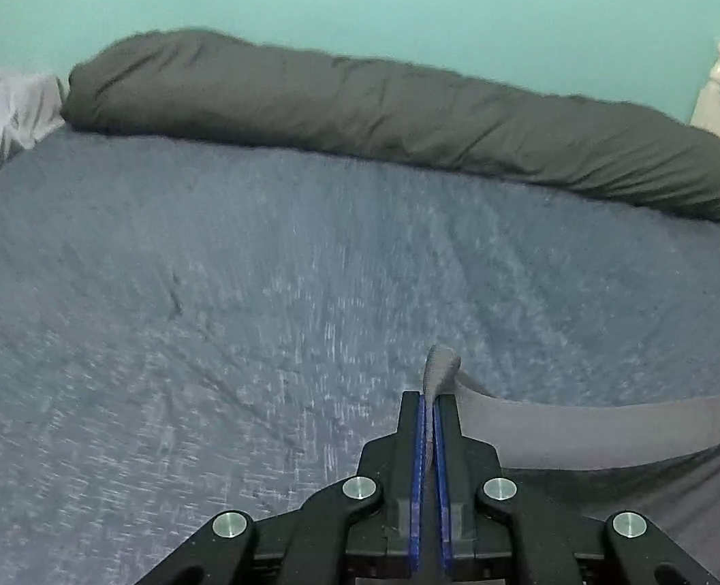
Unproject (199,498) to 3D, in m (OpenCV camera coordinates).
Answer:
(-0.129, 0.157, 0.282)

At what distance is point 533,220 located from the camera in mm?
747

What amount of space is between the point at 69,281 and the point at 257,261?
0.26m

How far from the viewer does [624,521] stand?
0.06 m

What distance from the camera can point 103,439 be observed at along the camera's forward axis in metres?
0.30

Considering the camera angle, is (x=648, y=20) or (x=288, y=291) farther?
(x=648, y=20)

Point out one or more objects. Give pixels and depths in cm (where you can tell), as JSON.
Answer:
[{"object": "grey garment", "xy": [643, 435]}, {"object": "blue bedspread", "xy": [221, 306], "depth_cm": 45.4}, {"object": "long dark grey rolled duvet", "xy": [398, 115], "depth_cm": 81.2}]

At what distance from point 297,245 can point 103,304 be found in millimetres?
269

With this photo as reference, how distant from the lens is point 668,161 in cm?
81.1

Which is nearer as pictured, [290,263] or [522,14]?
[290,263]

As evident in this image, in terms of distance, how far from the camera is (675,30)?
86.6 centimetres

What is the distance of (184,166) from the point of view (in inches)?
28.24

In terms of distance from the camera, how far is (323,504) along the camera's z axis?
0.07 metres

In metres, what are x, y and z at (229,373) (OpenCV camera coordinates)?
(-0.126, 0.076, 0.382)

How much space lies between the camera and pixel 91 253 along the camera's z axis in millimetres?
492

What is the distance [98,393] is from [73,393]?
2.8 cm

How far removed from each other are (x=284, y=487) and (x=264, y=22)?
1.13 metres
